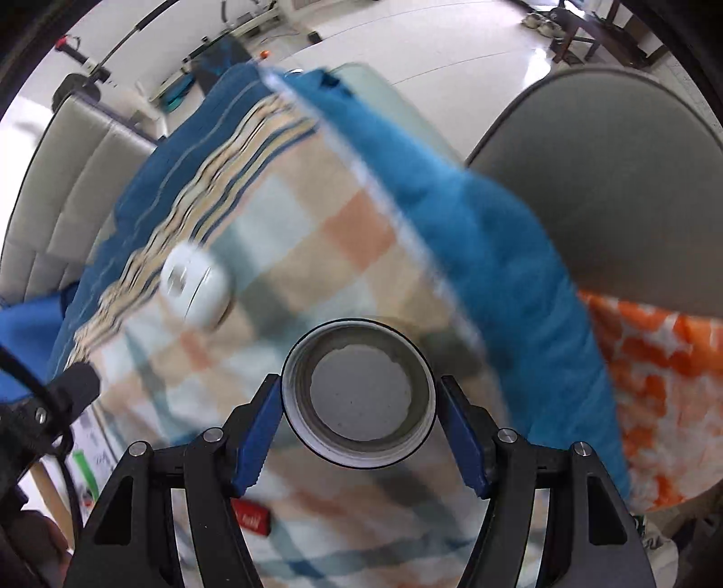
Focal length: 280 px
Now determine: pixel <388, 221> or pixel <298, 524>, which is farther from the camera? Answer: pixel <298, 524>
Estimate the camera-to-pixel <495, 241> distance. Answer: about 0.113 metres
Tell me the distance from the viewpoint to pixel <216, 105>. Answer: about 0.126 metres
